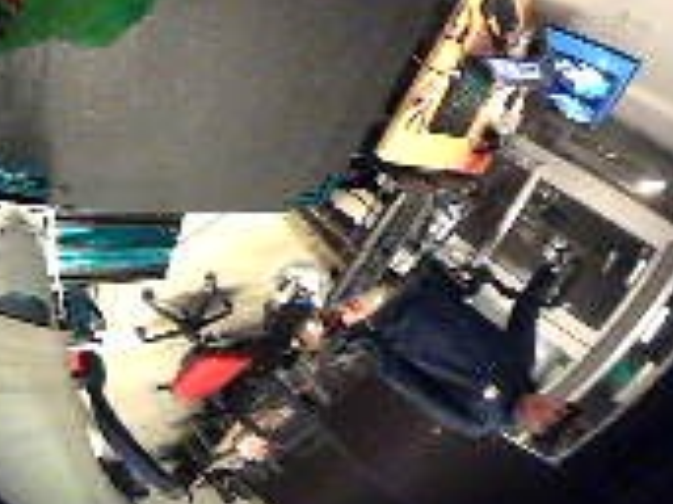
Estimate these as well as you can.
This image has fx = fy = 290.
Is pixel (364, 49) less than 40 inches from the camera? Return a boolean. True
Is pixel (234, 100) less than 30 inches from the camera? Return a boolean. True
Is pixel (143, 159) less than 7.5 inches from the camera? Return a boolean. False
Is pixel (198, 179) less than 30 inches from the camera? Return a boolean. True
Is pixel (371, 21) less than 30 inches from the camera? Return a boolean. True
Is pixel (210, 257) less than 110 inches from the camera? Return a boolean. True
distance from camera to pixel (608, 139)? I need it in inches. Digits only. 62.1
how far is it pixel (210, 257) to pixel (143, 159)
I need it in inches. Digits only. 66.4
